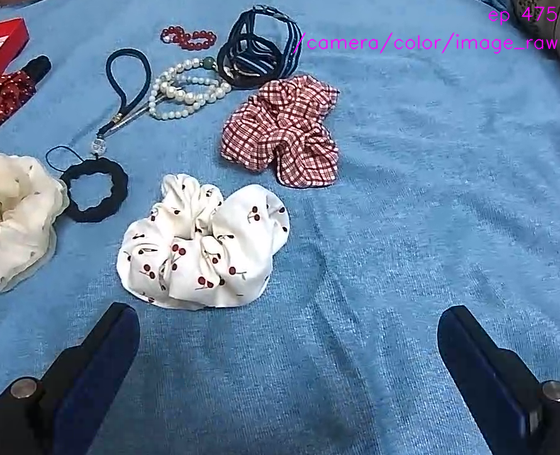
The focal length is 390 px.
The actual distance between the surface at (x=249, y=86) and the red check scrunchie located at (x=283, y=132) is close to 0.11 m.
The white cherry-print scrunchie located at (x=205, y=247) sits 0.18 m from the camera.
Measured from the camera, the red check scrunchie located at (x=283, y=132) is 0.23 m away.
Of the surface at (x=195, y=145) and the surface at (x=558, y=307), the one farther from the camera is the surface at (x=195, y=145).
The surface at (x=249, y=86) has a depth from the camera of 0.31 m.
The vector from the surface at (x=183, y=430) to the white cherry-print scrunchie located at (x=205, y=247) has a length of 0.09 m.
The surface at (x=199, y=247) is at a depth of 0.18 m.
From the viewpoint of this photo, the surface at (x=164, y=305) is 0.20 m away.
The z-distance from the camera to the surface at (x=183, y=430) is 0.16 m.
